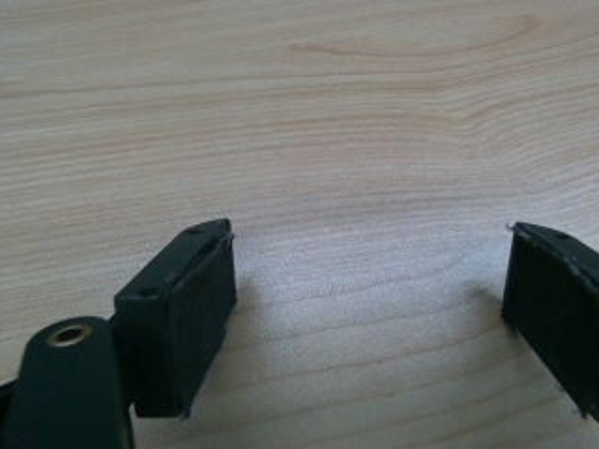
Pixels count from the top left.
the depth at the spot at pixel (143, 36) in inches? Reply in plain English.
Somewhere near 6.3 inches.
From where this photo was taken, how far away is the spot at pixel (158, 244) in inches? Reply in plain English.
Approximately 4.5 inches.
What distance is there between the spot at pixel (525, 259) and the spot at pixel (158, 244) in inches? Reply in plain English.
Approximately 3.6 inches.
